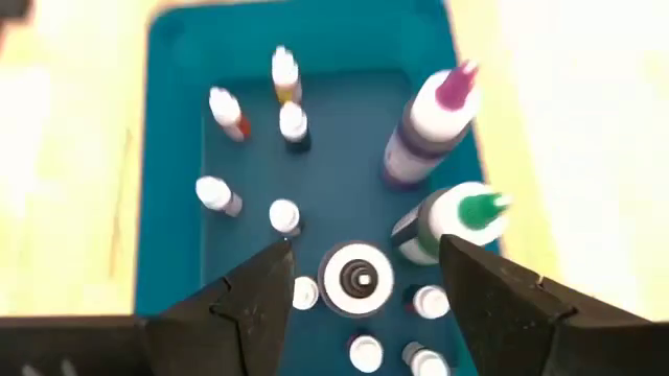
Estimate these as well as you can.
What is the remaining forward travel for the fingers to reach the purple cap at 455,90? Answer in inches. Roughly 2.1 inches.
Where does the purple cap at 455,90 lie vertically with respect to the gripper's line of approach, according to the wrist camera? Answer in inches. 1.8 inches up.
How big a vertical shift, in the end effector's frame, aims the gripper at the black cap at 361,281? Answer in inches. 0.9 inches down.
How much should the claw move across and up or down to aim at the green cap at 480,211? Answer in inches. 1.7 inches right and 0.1 inches up.
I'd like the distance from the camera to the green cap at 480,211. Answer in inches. Roughly 5.0 inches.
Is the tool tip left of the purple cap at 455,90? Yes.
